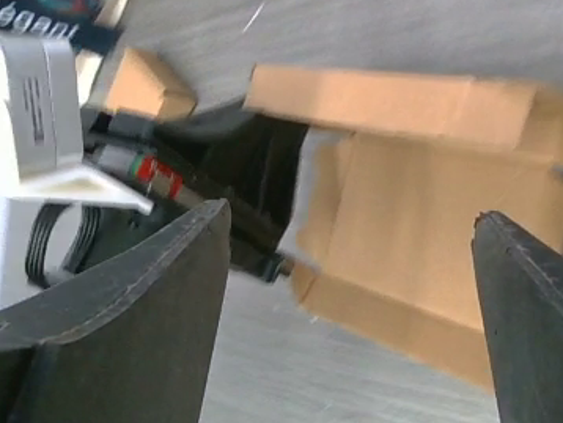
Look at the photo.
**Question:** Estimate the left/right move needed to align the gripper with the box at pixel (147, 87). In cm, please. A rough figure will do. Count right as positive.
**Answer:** -16

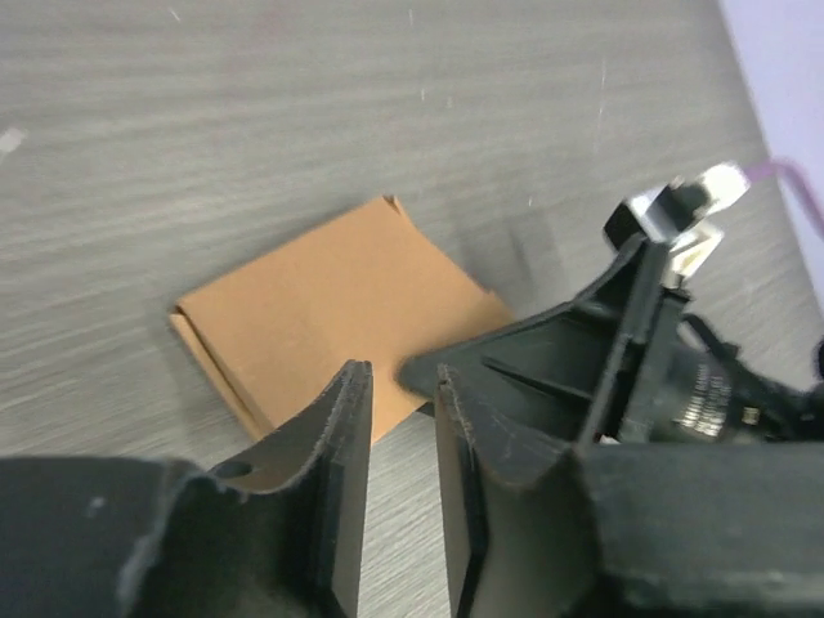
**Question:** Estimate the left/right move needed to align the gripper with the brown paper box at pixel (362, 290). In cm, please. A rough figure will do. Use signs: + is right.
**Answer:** -2

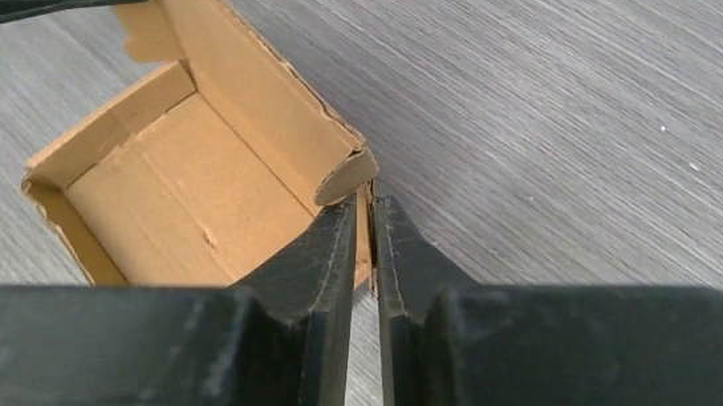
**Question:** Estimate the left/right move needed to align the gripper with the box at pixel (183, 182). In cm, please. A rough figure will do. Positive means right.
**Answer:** -9

